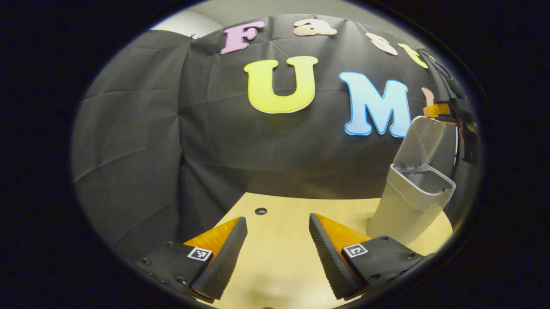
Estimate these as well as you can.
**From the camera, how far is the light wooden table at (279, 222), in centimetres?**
I'd say 53.3 centimetres.

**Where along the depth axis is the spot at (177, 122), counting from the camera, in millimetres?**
The camera is 765 millimetres from the spot at (177, 122).

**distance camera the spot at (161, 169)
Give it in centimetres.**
It's about 64.5 centimetres away.

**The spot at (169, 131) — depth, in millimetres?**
Around 698 millimetres.

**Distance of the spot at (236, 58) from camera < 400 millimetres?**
No

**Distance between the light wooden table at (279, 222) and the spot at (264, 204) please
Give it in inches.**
That's roughly 6.7 inches.

